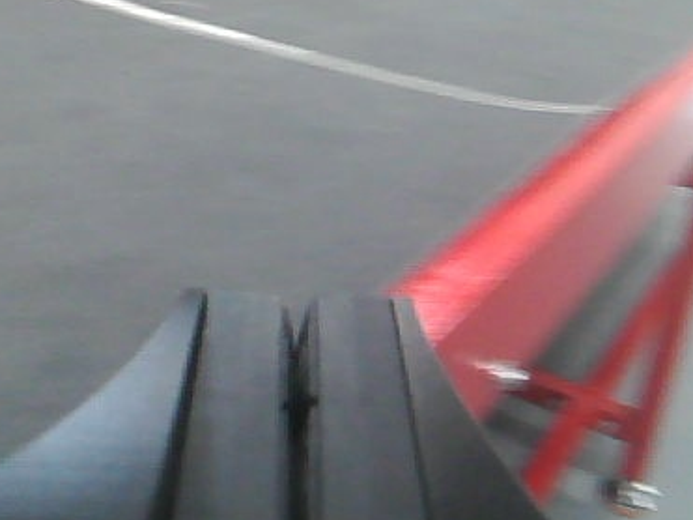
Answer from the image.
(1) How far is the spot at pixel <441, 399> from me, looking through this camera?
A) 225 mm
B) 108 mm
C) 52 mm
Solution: B)
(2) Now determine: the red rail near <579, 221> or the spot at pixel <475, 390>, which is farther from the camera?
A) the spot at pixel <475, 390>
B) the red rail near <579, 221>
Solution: B)
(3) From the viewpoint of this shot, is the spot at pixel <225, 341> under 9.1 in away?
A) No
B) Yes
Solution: B)
